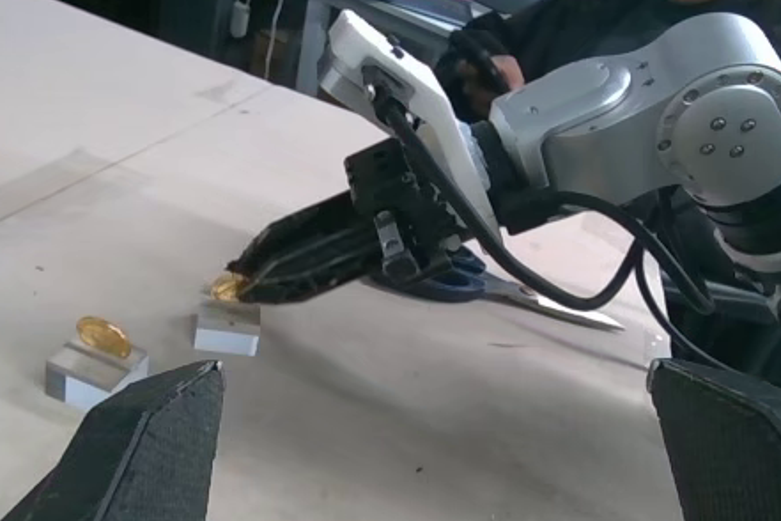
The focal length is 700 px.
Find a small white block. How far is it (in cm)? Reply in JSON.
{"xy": [225, 325], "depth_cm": 32.6}
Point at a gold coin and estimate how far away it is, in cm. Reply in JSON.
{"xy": [100, 334], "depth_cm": 28.0}
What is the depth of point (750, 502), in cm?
7.6
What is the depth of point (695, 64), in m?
0.262
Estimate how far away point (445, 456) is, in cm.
31.1
